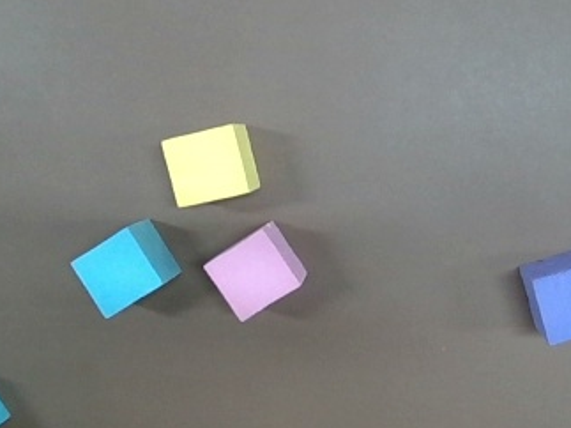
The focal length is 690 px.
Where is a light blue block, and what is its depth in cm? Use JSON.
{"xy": [568, 299], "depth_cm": 57.2}
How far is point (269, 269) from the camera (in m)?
0.578
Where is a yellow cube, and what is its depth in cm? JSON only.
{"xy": [211, 163], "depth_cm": 56.9}
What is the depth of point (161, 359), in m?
0.653
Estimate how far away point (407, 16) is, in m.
0.609
